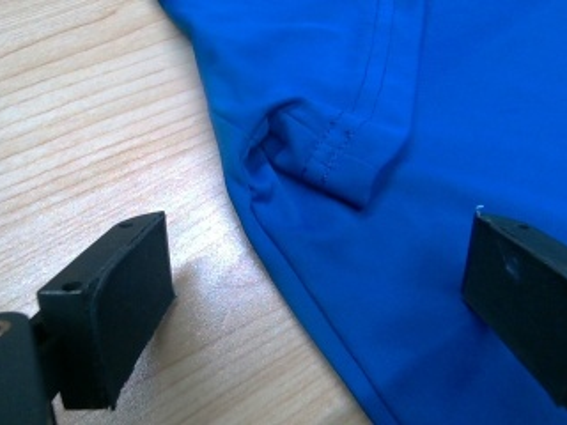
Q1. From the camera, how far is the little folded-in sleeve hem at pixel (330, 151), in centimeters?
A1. roughly 11.7 centimeters

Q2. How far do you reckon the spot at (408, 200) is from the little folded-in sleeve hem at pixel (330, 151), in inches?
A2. roughly 1.1 inches

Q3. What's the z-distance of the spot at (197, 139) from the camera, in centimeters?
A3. roughly 12.7 centimeters

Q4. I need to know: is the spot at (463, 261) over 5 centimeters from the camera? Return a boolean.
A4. true

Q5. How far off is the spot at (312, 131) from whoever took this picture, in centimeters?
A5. roughly 11.9 centimeters

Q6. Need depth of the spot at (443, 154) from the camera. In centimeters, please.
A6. roughly 12.4 centimeters

